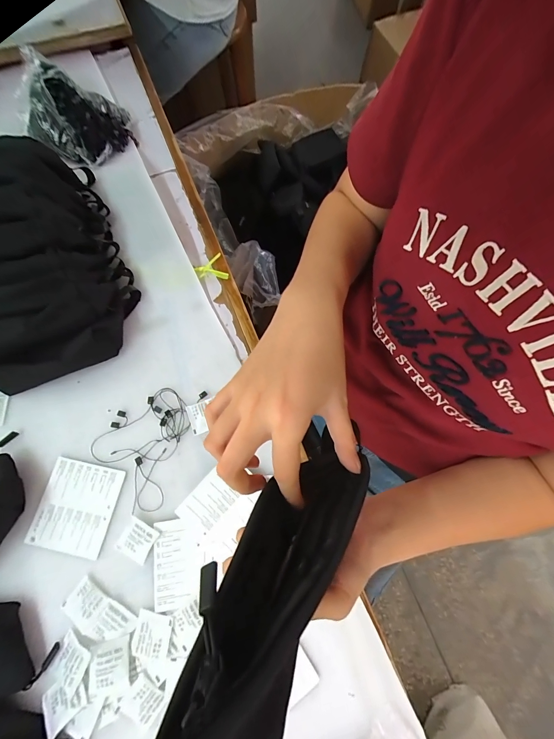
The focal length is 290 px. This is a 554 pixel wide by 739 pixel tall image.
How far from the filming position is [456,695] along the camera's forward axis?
2.922 ft

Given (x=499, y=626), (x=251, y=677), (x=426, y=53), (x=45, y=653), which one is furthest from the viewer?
(x=499, y=626)

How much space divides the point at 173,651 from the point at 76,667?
0.101 m

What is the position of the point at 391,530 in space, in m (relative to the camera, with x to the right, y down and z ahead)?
(0.097, 0.136, 0.248)

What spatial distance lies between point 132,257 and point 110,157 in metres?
0.198

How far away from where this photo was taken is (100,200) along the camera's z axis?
45.4cm

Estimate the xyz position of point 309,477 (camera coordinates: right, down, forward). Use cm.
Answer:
(2.6, 8.4, 22.8)

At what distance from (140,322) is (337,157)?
0.770 metres

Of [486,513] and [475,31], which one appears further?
[486,513]

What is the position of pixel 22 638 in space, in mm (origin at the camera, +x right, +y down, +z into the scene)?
(-278, 295, 321)

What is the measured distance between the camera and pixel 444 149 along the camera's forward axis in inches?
7.25

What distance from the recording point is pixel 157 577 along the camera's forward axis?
336 mm

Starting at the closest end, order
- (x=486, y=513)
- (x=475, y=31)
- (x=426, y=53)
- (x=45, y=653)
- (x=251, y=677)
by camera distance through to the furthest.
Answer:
1. (x=251, y=677)
2. (x=475, y=31)
3. (x=426, y=53)
4. (x=486, y=513)
5. (x=45, y=653)

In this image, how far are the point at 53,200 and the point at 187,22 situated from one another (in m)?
0.639

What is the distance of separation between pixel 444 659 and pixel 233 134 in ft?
5.491

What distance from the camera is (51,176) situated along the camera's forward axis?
1.339ft

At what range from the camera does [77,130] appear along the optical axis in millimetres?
476

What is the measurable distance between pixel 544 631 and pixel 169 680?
1.278 meters

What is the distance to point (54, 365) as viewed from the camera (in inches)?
14.67

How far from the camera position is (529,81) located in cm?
14.6

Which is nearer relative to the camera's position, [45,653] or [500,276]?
[500,276]

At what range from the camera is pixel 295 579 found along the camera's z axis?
0.163m
